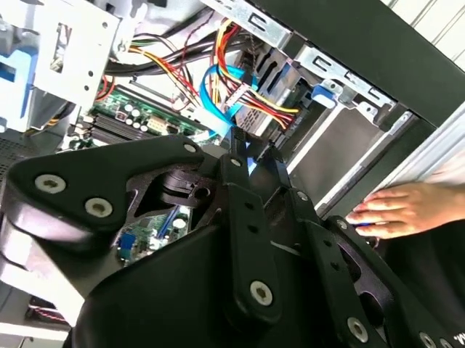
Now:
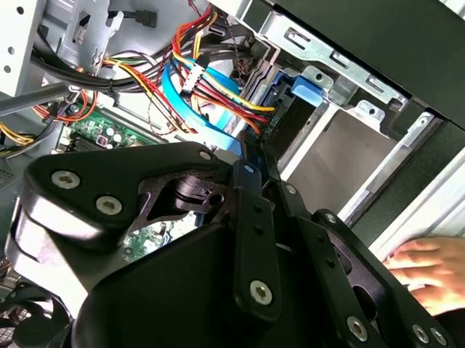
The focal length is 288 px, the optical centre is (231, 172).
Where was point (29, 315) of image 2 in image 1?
hidden
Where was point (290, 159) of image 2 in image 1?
[304, 144]
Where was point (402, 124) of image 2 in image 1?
[390, 120]
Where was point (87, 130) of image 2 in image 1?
[105, 106]
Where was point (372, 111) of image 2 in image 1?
[368, 109]
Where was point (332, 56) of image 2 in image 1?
[346, 75]
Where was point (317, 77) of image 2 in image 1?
[332, 86]
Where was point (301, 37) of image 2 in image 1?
[324, 62]
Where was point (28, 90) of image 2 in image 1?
hidden
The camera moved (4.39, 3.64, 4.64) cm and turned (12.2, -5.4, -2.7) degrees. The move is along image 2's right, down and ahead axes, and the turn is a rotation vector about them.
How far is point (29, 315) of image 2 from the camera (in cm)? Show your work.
Match in image 1: hidden, so can't triangulate
Estimated depth ~ 32.5 cm
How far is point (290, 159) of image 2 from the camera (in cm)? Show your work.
Match in image 1: (304, 144)
Lens distortion: small
Without the rotation = (304, 144) rotated by (-12.2, 5.4, 2.7) degrees = (334, 210)
Disparity in y = 210 - 159 = 51 px
Pixels from centre = 210 - 172 = 38 px
Depth = (focal length * move down - pixels from centre * move ahead) / disparity = (288 * 3.64 - 38 * 4.64) / 51 = (1048.32 - 176.32) / 51 = 872 / 51 = 17.1 cm
